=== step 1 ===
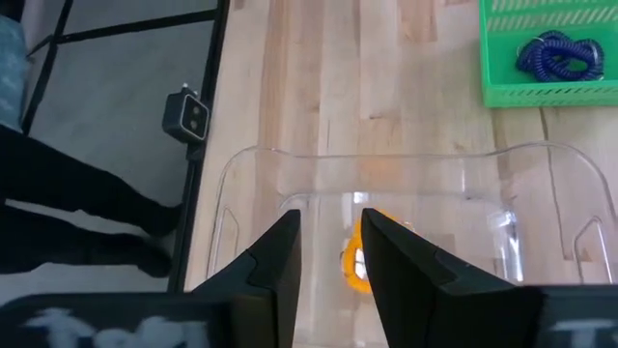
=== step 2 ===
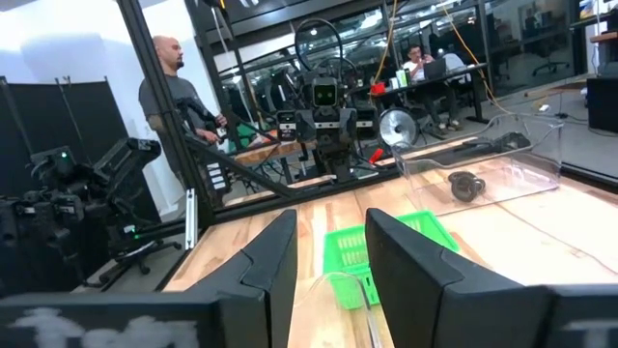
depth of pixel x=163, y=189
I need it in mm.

In camera coordinates, pixel x=163, y=189 has a depth of 3550 mm.

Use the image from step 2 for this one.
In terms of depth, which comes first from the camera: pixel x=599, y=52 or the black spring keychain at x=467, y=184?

Comparing how far pixel x=599, y=52 and the black spring keychain at x=467, y=184 are from the camera, the nearer is the black spring keychain at x=467, y=184.

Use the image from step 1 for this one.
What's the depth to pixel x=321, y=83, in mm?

The scene depth at pixel x=321, y=83 is 370 mm.

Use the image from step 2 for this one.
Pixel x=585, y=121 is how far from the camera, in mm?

The distance from the camera to pixel x=585, y=121 comes out to 3169 mm.

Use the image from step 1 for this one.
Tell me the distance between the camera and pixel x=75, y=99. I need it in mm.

Looking through the camera, pixel x=75, y=99 is about 1673 mm away.

